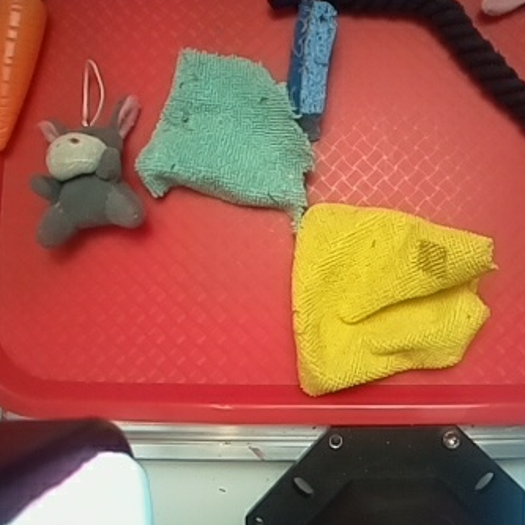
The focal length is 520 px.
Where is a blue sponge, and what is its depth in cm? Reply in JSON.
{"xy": [309, 49], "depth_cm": 28.6}
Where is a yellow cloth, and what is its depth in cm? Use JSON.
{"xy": [377, 295], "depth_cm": 26.9}
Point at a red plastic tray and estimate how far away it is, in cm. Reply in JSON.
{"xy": [156, 349], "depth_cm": 29.2}
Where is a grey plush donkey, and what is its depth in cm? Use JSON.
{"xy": [87, 177], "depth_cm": 28.3}
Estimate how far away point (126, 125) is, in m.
0.298
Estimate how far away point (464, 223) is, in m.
0.293
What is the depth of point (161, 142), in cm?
29.0
